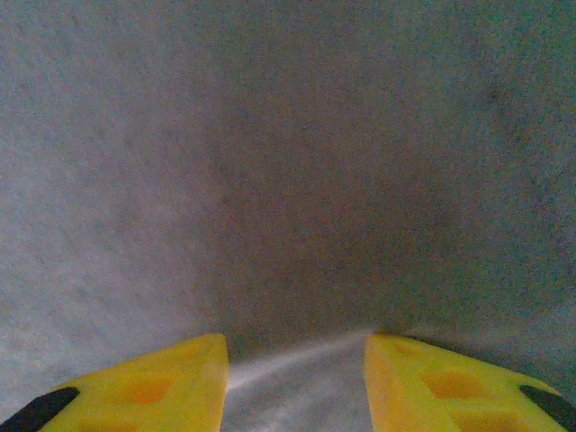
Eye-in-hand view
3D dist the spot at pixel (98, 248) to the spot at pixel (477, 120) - 11.1 centimetres
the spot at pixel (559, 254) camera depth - 7.8 centimetres
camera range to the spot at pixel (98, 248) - 11.1 centimetres
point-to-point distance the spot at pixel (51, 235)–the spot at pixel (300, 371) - 9.1 centimetres
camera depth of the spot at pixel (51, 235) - 11.5 centimetres
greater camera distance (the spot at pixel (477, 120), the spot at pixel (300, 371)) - the spot at pixel (300, 371)
